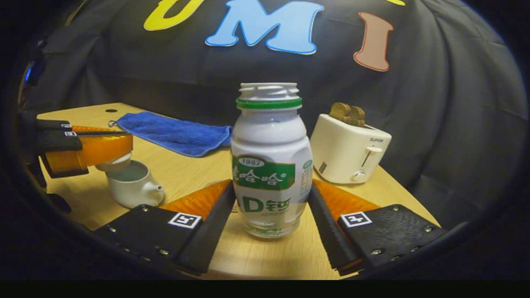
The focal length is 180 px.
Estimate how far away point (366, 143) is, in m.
0.276
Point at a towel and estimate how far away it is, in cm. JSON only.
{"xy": [164, 129], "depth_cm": 42.2}
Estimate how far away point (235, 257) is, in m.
0.128
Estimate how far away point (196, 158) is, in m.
0.340
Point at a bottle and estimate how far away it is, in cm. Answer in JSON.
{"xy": [269, 143], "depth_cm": 10.0}
